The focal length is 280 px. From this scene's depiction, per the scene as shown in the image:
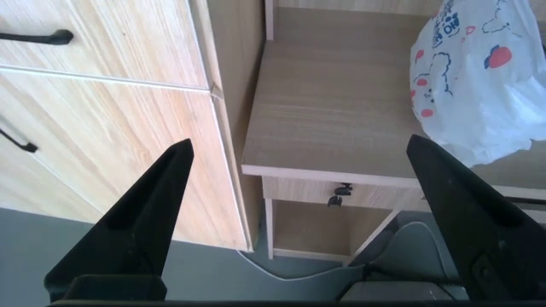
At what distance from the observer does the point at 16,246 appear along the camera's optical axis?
113.0cm

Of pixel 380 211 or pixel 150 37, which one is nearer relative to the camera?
pixel 150 37

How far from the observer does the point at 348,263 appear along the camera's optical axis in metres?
1.008

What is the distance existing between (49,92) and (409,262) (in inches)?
46.05

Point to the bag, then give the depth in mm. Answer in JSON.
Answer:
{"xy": [478, 77], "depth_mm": 354}

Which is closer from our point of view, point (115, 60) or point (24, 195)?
point (115, 60)

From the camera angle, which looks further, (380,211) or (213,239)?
(213,239)

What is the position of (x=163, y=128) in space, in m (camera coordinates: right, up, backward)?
(-0.177, 0.051, -0.461)

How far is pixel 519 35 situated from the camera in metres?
0.334

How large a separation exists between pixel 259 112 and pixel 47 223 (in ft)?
3.970

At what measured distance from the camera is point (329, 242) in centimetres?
97.9

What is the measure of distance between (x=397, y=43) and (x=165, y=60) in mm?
523

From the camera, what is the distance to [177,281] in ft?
3.329

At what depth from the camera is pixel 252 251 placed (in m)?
1.049

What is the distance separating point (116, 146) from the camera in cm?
53.4

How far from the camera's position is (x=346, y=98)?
0.528 meters

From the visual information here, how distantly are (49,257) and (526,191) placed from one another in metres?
1.466

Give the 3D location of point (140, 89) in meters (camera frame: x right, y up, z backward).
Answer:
(-0.184, 0.099, -0.394)
